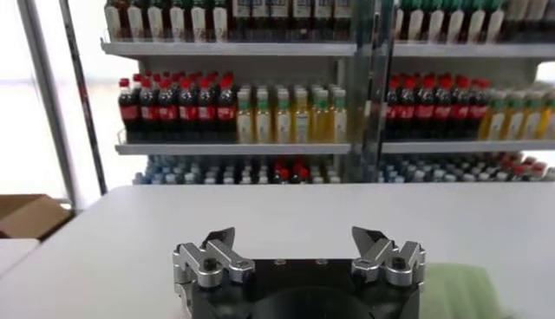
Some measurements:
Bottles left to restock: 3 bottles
What's the camera depth reading for the spot at pixel column 164, row 100? -> approximately 1.029 m
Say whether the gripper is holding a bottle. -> No, there is nothing between the gripper's jaws.
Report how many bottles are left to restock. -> 3 bottles
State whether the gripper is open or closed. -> The gripper is open.
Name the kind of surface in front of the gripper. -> A white tabletop.
the depth at the spot at pixel column 327, row 127? -> approximately 1.102 m
